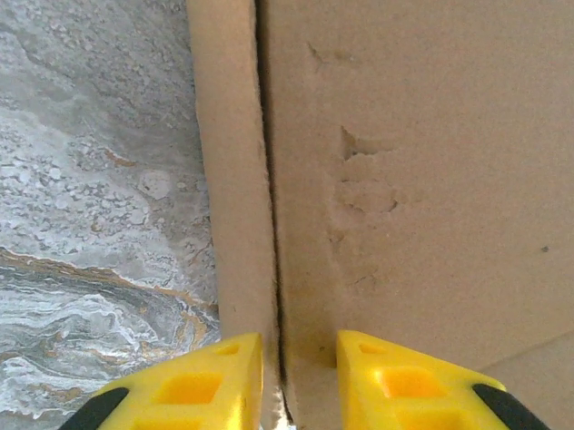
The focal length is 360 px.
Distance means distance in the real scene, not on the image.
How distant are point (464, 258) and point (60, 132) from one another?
12.8cm

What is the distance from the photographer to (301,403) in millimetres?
95

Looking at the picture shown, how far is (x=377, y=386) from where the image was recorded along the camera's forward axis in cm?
6.3

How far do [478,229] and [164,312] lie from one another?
11.4 centimetres

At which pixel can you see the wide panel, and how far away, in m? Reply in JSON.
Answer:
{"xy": [405, 180], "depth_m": 0.089}

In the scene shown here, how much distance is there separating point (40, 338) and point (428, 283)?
0.13 meters

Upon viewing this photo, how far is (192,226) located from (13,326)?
65 millimetres

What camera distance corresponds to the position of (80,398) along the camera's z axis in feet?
0.43

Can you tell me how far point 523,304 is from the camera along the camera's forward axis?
0.414 feet

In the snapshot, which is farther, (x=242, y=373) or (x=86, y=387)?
(x=86, y=387)

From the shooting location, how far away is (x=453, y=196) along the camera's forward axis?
0.322 feet

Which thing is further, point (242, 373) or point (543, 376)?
point (543, 376)

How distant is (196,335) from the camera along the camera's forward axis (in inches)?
5.73

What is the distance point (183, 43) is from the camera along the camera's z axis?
0.377 feet

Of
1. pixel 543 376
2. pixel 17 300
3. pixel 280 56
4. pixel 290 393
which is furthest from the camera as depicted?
pixel 543 376

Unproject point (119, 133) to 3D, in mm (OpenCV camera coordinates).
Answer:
(-54, -26, 114)

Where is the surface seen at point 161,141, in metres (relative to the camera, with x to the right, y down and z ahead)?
(-0.042, -0.025, 0.120)

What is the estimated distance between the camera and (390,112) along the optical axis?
3.26 inches
